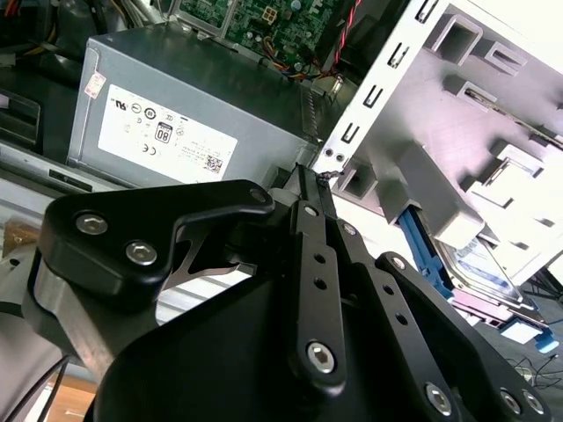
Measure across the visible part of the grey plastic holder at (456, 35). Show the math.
Actual size ≈ 3.5 cm
Opposite edges: (441, 57), (466, 19)
Size in pixels = √((466 - 441)² + (57 - 19)²) = 45 px
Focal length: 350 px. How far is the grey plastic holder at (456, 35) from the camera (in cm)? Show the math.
Distance = focal length · actual size / size in pixels = 350 · 3.5 / 45 = 27.2 cm
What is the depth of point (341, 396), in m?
0.065
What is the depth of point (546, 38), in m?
0.309
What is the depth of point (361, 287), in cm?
9.5
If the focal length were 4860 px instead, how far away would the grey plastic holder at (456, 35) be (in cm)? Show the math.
Distance = focal length · actual size / size in pixels = 4860 · 3.5 / 45 = 378.0 cm
